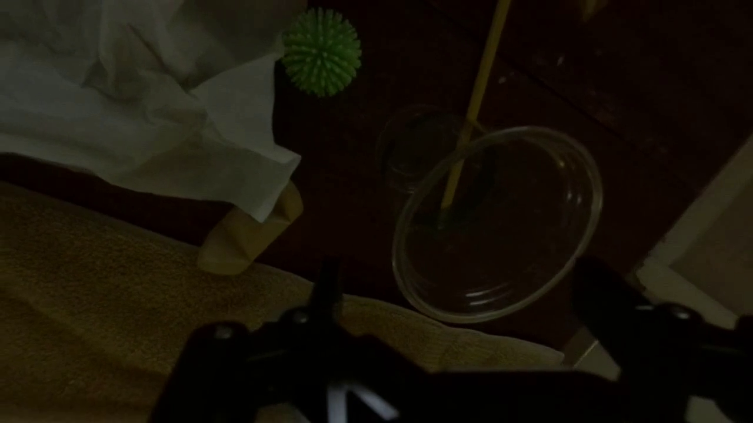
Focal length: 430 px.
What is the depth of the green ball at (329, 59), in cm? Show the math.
Real size ≈ 3.6 cm
Endpoints: (290, 27), (353, 79)
Size in pixels = √((353 − 290)² + (79 − 27)²) = 82 px
Depth = focal length × real size ÷ size in pixels = 430 × 3.6 ÷ 82 = 18.9 cm
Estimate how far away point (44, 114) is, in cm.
18.9
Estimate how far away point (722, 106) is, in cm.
32.0
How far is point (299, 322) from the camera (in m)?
0.11
